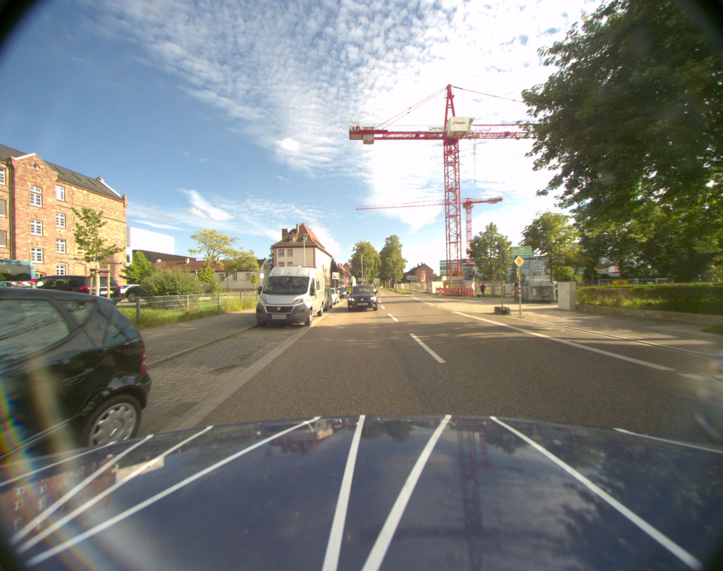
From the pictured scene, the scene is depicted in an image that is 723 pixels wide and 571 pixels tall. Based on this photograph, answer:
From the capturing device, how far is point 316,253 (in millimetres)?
64513

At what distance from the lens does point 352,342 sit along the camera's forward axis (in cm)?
767

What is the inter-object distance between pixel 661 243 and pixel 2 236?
221 feet

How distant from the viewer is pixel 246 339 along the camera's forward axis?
8.17 metres

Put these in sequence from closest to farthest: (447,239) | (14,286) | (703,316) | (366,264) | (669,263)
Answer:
(703,316), (14,286), (669,263), (447,239), (366,264)

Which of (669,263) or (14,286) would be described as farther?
(669,263)

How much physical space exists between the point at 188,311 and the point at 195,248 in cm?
537

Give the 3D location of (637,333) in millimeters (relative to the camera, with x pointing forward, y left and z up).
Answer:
(7981, -8636, -1405)

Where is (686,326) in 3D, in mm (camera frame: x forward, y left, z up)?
(8349, -10657, -1268)

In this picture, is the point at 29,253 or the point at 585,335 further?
the point at 29,253

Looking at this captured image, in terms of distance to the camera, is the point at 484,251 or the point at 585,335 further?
the point at 484,251

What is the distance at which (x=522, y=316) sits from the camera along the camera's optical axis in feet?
38.3

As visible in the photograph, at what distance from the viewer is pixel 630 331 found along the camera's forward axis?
824 cm

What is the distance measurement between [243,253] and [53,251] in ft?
127

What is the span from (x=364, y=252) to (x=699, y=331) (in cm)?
5635

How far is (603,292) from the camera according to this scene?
11777mm

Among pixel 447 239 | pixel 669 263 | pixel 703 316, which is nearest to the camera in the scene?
pixel 703 316

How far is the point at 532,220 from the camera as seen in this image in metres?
22.9

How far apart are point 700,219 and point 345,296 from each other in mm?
27903

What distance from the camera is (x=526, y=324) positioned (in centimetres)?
995

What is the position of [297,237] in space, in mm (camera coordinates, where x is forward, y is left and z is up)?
(66889, 17137, 13481)

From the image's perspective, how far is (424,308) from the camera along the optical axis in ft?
55.6

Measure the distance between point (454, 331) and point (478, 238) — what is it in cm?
2753
